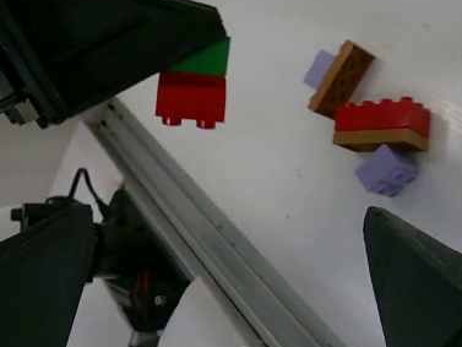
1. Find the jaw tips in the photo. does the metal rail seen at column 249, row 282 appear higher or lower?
Lower.
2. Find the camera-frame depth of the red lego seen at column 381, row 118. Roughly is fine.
34 centimeters.
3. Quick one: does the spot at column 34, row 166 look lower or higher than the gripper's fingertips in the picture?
Higher.
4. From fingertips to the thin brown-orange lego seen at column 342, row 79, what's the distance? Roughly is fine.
27 centimeters.
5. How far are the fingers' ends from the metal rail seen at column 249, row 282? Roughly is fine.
32 centimeters.
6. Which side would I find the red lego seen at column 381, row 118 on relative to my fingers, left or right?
Right.
